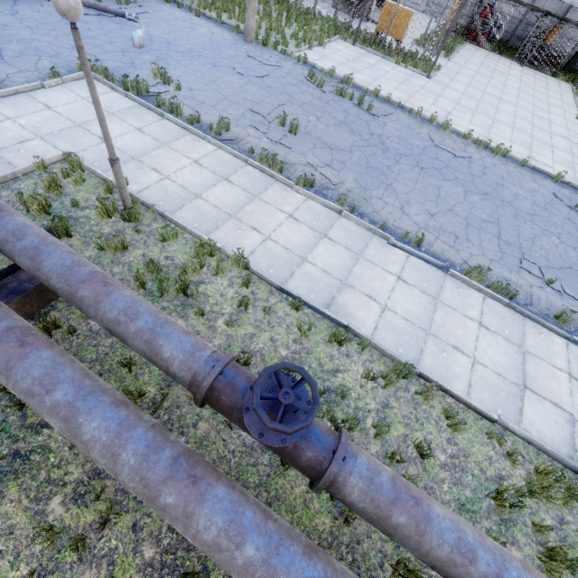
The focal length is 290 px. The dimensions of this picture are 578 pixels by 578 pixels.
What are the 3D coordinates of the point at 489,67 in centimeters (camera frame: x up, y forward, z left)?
(1641, 2139, -1481)

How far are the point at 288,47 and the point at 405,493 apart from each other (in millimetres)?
18516

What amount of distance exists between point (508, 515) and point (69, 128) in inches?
473

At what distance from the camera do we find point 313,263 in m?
6.43

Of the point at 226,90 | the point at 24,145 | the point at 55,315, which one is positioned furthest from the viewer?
the point at 226,90

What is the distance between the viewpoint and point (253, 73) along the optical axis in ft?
38.6

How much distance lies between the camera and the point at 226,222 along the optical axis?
6.60 meters

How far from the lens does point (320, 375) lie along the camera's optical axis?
495 centimetres

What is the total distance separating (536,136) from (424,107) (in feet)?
20.1

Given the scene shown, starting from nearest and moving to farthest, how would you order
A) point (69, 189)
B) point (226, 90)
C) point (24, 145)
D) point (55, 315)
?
point (55, 315) → point (69, 189) → point (24, 145) → point (226, 90)

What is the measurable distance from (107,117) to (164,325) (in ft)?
25.1

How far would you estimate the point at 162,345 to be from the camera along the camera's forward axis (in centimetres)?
343

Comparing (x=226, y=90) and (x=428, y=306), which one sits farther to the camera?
(x=226, y=90)

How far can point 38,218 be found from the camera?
557cm

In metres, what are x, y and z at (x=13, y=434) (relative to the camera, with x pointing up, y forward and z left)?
(-1.85, 3.67, 3.50)

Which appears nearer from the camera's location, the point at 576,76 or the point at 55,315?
the point at 55,315

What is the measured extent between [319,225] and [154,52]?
33.5ft

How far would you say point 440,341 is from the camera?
5.89 metres

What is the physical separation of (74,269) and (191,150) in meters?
5.50

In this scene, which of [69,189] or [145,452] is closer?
[145,452]

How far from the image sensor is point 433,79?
655 inches

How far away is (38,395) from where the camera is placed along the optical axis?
2.91 meters

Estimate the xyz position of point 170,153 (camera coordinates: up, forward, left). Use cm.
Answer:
(360, 766, 315)
